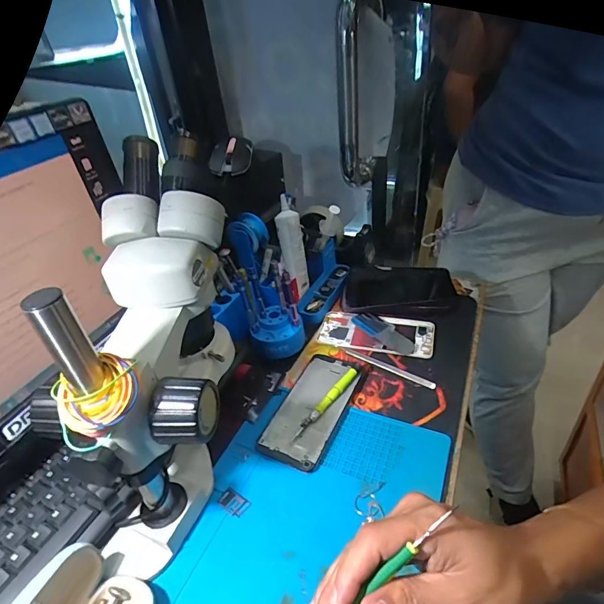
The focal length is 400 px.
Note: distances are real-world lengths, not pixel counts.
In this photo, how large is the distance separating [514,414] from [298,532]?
2.269 ft

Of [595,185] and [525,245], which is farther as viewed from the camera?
[525,245]

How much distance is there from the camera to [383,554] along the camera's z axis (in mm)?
232

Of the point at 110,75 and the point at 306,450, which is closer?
the point at 306,450

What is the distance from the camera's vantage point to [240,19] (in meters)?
0.638

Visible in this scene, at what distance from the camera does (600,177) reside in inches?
24.89

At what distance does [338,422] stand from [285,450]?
71mm

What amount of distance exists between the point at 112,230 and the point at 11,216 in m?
0.079

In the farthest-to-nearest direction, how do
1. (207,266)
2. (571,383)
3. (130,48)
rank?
(571,383) > (130,48) > (207,266)

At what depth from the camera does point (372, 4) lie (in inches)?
22.21

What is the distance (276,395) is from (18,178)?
0.355 m

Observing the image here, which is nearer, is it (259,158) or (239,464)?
(239,464)

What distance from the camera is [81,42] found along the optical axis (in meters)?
0.692

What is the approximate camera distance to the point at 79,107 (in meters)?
0.376

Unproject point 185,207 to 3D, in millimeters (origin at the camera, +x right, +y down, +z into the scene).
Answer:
(-105, -85, 363)

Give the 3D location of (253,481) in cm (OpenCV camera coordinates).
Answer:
(-5.1, 19.0, 42.6)

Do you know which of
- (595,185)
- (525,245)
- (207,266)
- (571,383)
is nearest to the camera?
(207,266)

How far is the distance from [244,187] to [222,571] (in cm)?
53.6

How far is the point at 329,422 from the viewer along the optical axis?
0.468 metres

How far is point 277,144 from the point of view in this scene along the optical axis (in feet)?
2.486

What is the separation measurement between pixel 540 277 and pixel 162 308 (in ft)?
2.257

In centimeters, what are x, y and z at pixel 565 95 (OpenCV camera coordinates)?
(41.7, -32.7, 63.9)

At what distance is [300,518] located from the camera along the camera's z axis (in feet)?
1.294
